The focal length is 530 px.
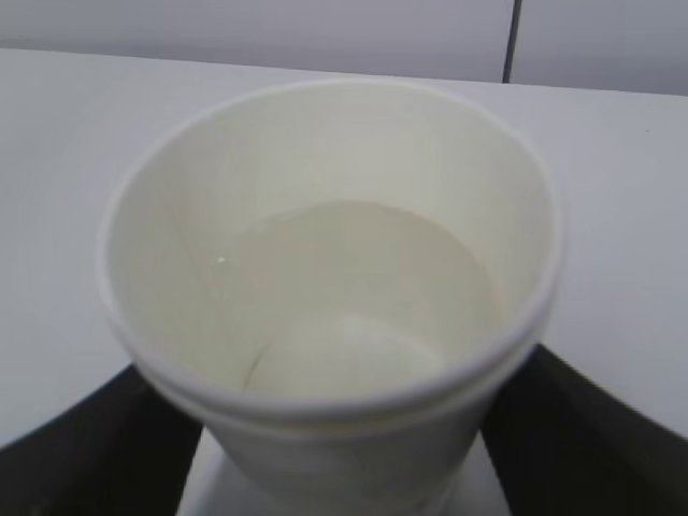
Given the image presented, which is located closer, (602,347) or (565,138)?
(602,347)

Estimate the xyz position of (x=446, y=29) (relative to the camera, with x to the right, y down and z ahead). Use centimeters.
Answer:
(5.6, -11.7, 29.6)

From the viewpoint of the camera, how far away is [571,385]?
3.34 inches

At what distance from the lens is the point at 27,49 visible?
347 millimetres

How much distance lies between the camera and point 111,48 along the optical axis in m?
0.35

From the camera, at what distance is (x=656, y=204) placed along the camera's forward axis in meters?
0.21

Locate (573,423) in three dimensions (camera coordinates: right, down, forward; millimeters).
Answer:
(34, 27, 79)

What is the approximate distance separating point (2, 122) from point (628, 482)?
1.043 ft

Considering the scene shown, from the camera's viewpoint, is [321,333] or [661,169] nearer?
[321,333]

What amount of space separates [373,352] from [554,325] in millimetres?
64

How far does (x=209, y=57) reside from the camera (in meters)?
0.34

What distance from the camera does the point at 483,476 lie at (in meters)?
0.14

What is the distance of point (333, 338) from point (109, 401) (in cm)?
7.0

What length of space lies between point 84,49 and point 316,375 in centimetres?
31.9

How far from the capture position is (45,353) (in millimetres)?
171

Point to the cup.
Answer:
(334, 215)

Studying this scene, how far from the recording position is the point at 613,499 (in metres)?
0.07
